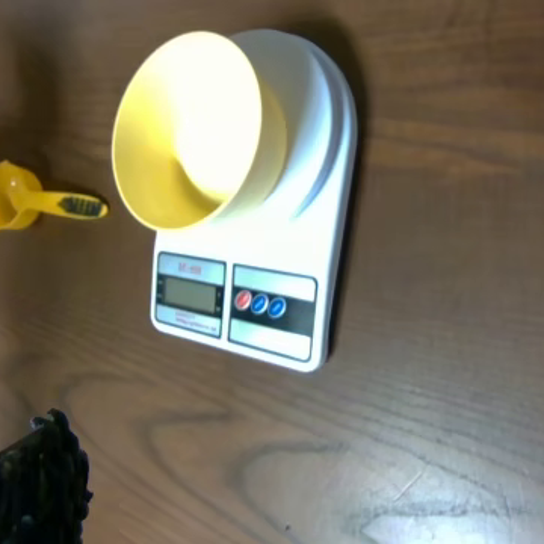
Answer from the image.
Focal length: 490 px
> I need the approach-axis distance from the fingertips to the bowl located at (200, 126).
The along-axis distance from the fingertips to the bowl located at (200, 126) works out to 27.1 cm.
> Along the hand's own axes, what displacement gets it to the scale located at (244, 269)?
Using the gripper's own axes, the move from the fingertips to the scale located at (244, 269) is 4.5 cm left, 6.8 cm down and 23.3 cm forward.
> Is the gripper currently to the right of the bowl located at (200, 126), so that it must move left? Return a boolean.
true
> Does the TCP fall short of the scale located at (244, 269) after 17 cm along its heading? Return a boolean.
true
